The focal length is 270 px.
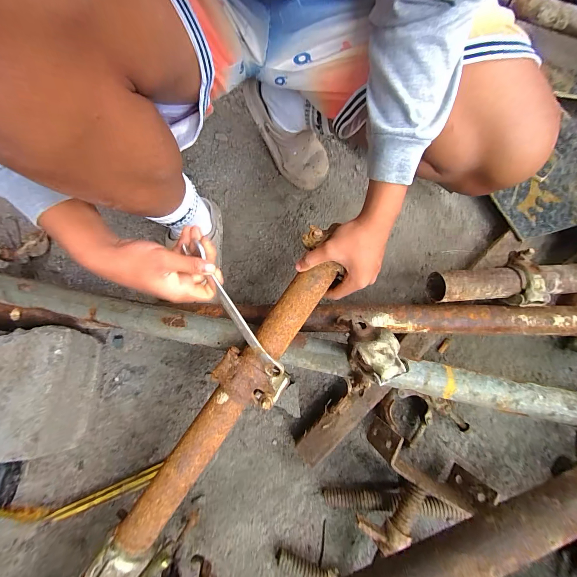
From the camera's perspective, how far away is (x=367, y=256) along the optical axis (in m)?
0.345

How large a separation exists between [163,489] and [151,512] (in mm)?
28

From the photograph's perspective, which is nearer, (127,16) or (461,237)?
(127,16)

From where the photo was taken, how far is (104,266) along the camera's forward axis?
294 millimetres

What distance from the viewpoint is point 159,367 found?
1.702 ft

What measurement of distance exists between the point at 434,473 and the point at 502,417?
6.70 inches

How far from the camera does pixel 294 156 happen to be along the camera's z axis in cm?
60.1

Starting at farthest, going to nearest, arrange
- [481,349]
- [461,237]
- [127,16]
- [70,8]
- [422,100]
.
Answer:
1. [461,237]
2. [481,349]
3. [422,100]
4. [127,16]
5. [70,8]

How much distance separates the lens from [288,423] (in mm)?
495

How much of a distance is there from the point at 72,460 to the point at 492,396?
0.669 m

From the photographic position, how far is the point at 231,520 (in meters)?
0.452

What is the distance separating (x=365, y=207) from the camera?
0.333 meters

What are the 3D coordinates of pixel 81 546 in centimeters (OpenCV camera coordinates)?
(-33.0, 41.1, 43.5)

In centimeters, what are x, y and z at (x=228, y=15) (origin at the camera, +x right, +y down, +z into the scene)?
(-6.4, -29.0, 29.1)

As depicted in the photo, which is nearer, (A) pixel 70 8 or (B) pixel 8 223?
(A) pixel 70 8

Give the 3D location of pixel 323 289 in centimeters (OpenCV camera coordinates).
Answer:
(4.8, 0.1, 37.6)

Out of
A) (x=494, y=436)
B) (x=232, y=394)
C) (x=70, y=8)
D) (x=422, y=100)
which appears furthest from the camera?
(x=494, y=436)

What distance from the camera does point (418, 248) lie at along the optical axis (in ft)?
1.991

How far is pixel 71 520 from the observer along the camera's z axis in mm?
448

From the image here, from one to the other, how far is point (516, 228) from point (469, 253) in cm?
9.7

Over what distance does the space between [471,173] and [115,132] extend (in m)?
0.404

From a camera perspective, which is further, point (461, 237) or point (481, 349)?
point (461, 237)

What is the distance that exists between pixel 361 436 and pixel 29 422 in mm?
506
